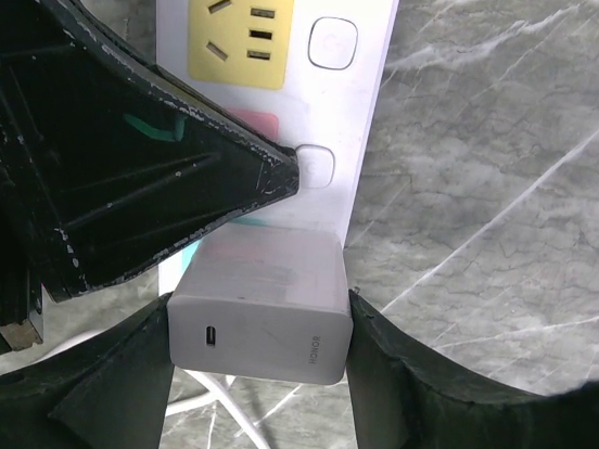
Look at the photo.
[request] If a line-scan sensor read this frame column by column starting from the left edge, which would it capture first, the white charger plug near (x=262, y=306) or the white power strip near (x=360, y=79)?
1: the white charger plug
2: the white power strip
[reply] 1
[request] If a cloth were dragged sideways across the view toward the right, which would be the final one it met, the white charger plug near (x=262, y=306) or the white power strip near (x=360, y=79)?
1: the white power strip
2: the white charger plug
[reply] 1
